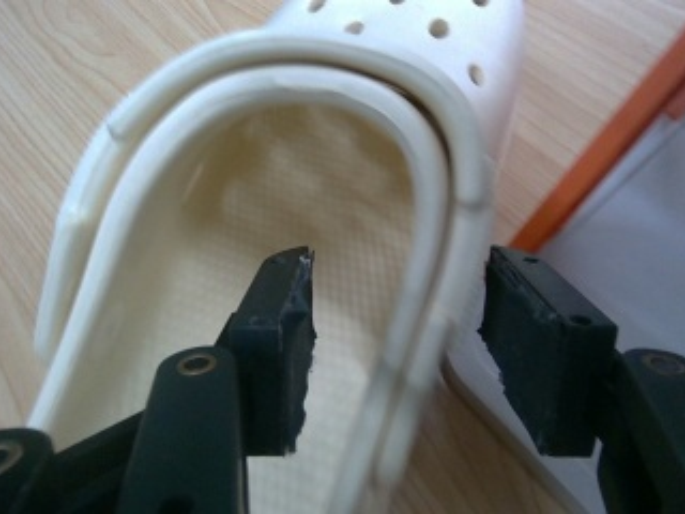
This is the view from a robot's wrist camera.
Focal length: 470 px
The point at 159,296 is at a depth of 14.1 centimeters.
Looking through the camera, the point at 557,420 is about 7.5 centimeters away.
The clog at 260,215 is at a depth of 16.3 centimeters.
